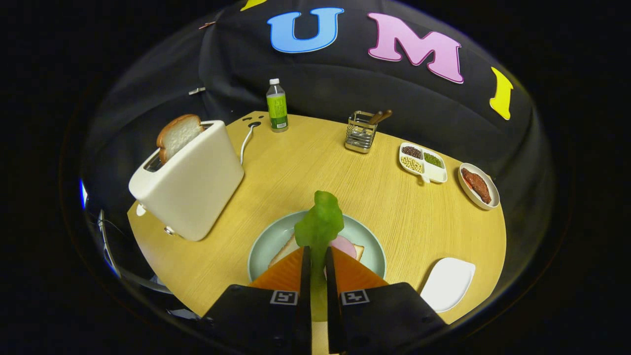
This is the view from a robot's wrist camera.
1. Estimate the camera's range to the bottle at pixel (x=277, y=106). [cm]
~44.5 centimeters
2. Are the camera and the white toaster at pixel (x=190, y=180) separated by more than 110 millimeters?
yes
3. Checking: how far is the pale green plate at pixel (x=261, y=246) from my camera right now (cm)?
~22.1 centimeters
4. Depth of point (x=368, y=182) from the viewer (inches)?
~14.2 inches
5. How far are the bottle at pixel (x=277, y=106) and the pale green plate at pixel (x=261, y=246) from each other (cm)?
~45.6 centimeters
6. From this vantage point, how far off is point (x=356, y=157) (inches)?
~17.0 inches
